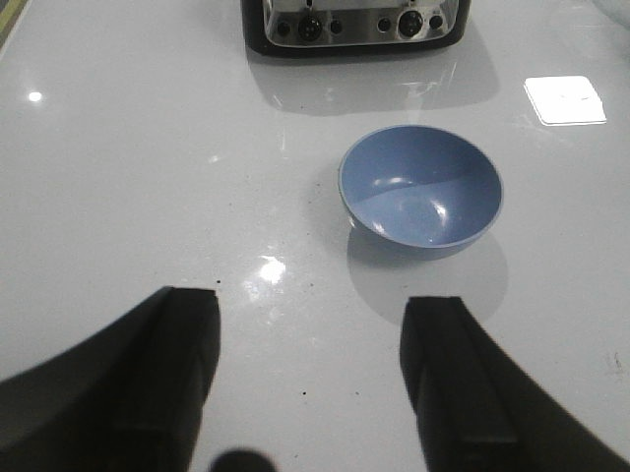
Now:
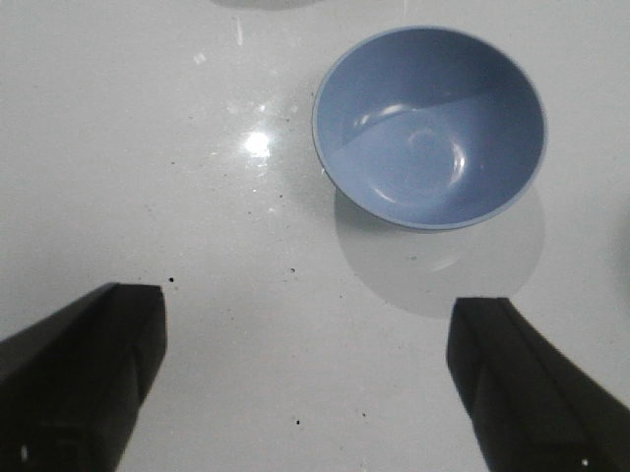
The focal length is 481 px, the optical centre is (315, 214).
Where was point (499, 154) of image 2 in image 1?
[472, 213]
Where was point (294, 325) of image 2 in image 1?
[310, 325]
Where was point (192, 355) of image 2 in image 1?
[228, 339]
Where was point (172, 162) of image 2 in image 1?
[229, 205]
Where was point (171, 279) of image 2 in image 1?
[218, 284]
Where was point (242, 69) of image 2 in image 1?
[287, 150]
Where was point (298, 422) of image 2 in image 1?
[306, 397]
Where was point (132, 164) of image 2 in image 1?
[199, 204]
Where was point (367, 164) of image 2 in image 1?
[374, 218]
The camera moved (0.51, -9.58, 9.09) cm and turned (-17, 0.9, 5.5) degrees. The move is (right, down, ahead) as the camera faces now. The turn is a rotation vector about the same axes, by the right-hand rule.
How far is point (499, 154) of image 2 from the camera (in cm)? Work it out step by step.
Same point in image 1: (472, 213)
Lens distortion: small
Corrected for the turn = (472, 213) rotated by (17, -0.9, -5.5) degrees = (463, 51)
Parallax in y = 51 - 154 = -103 px
Pixels from centre = 51 - 214 = -163 px
Depth = (focal length · move down - pixels from centre · move ahead) / parallax = (481 · (-9.58) - (-163) · 9.09) / (-103) = (-4607.98 - (-1481.67)) / (-103) = -3126.31 / (-103) = 30.4 cm
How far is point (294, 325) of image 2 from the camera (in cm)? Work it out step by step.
Same point in image 1: (310, 325)
Lens distortion: small
Corrected for the turn = (310, 325) rotated by (17, -0.9, -5.5) degrees = (306, 181)
Parallax in y = 181 - 325 = -144 px
Pixels from centre = 181 - 214 = -33 px
Depth = (focal length · move down - pixels from centre · move ahead) / parallax = (481 · (-9.58) - (-33) · 9.09) / (-144) = (-4607.98 - (-299.97)) / (-144) = -4308.01 / (-144) = 29.9 cm
